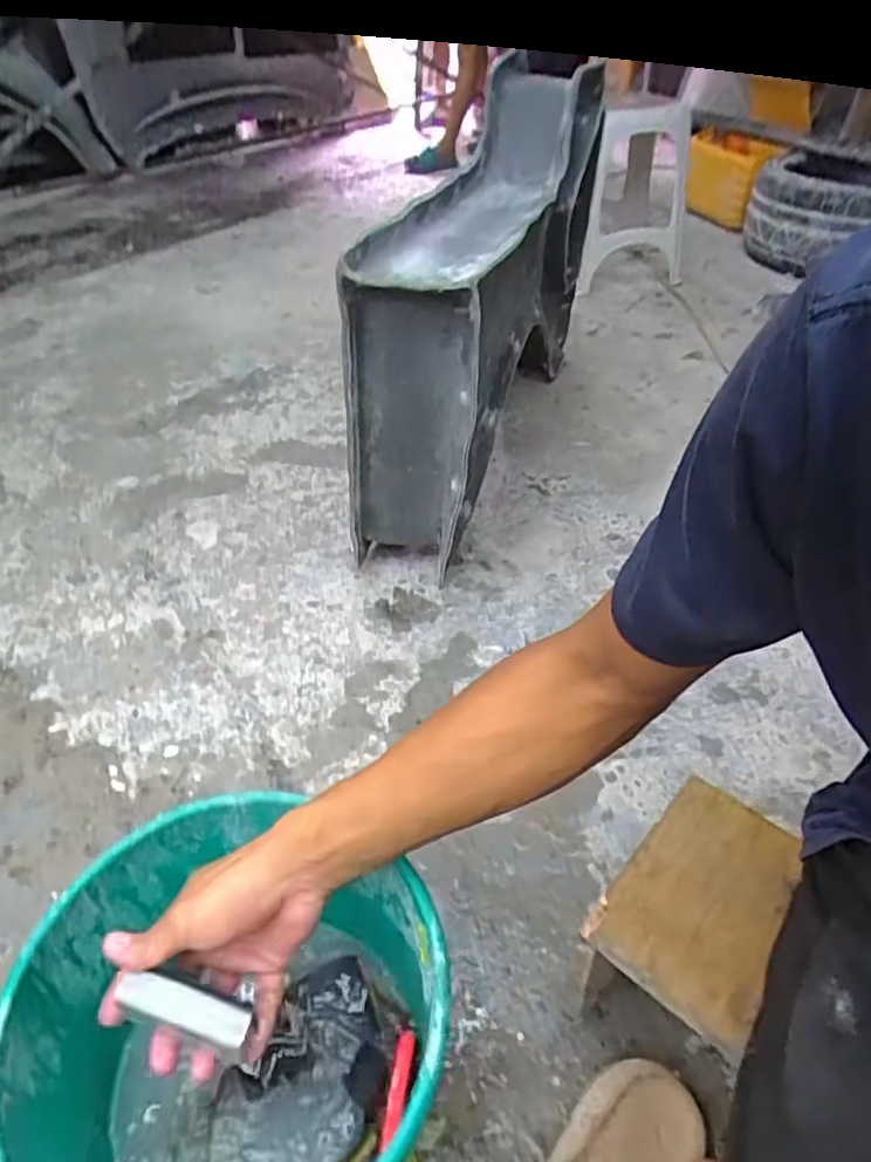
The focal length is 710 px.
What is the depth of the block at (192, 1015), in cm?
44.0
